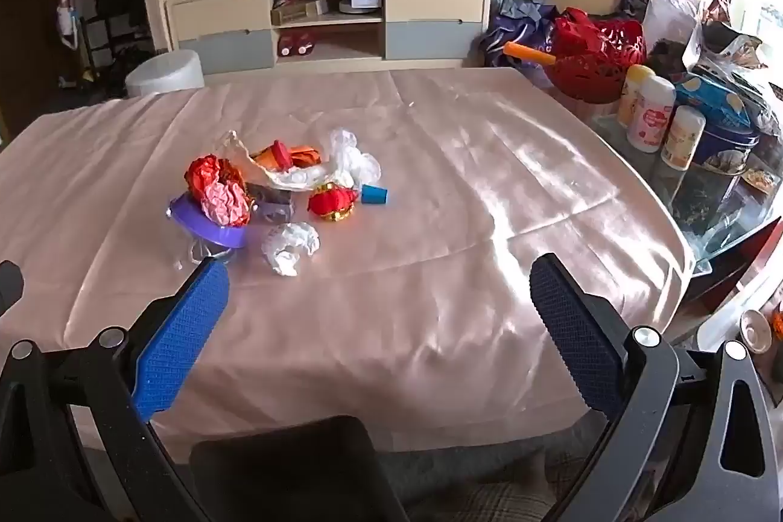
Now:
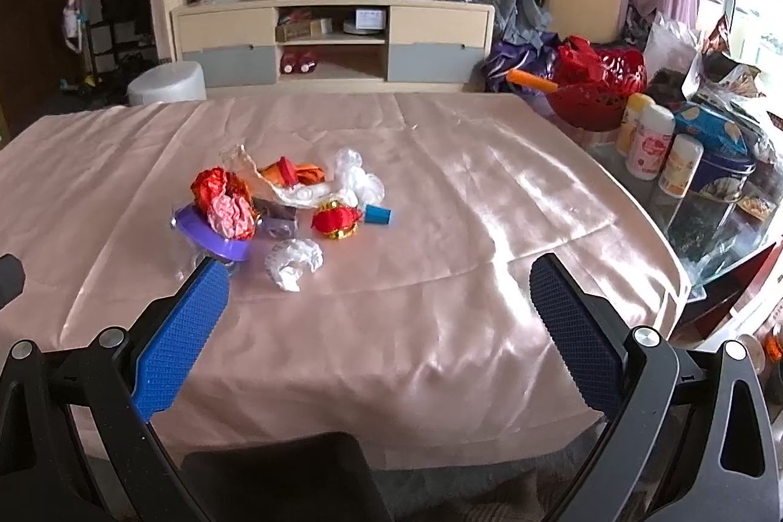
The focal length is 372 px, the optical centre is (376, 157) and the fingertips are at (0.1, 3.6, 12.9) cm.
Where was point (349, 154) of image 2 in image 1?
[343, 134]
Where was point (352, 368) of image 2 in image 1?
[351, 352]
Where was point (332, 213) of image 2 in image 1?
[328, 195]
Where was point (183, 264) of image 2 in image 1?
[180, 254]
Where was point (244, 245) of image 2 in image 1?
[239, 232]
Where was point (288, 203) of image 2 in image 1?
[282, 187]
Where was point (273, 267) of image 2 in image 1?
[269, 252]
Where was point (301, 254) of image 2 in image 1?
[296, 238]
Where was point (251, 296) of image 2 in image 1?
[249, 282]
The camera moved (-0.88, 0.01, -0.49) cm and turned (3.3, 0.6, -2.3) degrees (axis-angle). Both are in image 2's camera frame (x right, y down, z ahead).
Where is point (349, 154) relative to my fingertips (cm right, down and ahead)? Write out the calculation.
In image 1: (343, 134)
Lens distortion: small
Without the rotation = (343, 134) rotated by (-3.3, -0.6, 2.3) degrees = (340, 154)
Disparity in x = 340 - 349 = -9 px, too small to triangulate
Depth ≈ 37.3 cm
Right of the camera = (x - centre x) · depth / focal length = (349 - 376) · 37.3 / 372 = -2.7 cm
Down from the camera = (y - centre y) · depth / focal length = (154 - 157) · 37.3 / 372 = -0.3 cm
Offset = (right, down, depth) - fingertips = (-2.7, -0.3, 37.3) - (0.1, 3.6, 12.9) = (-2.8, -3.9, 24.4) cm
If I closed now, would that point be between the fingertips? no
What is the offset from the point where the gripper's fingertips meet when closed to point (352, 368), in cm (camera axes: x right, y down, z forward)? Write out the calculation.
In image 1: (351, 352)
Lens distortion: too large to triangulate
Depth ≈ 22.7 cm
Right of the camera ≈ -1.6 cm
Down from the camera ≈ 14.6 cm
Offset = (right, down, depth) - fingertips = (-1.6, 14.6, 22.7) - (0.1, 3.6, 12.9) = (-1.7, 11.0, 9.8) cm
If I closed now, would that point be between the fingertips? no
